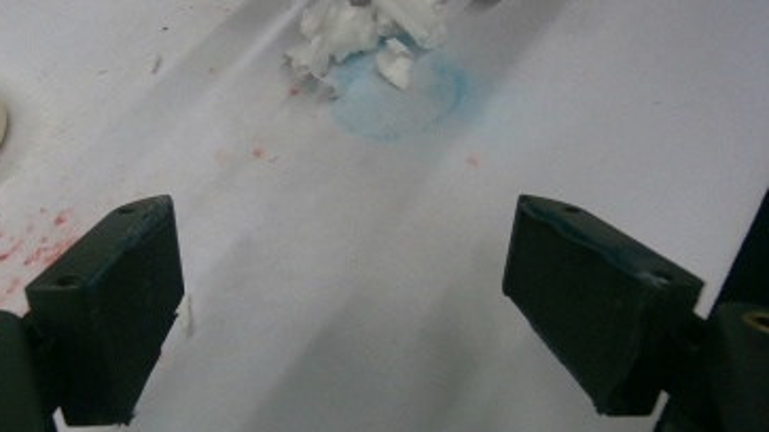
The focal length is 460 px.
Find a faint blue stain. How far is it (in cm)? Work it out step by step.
Location: (384, 113)
Endpoints: (335, 99), (468, 95)
Size in the image = sqrt((468 - 335)^2 + (99 - 95)^2) = 133 px
Physical size: about 4.5 cm
Depth = focal length * physical size / size in the image = 460 * 4.5 / 133 = 15.6 cm
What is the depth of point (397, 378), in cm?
11.5
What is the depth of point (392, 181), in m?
0.142
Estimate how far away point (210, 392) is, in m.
0.125
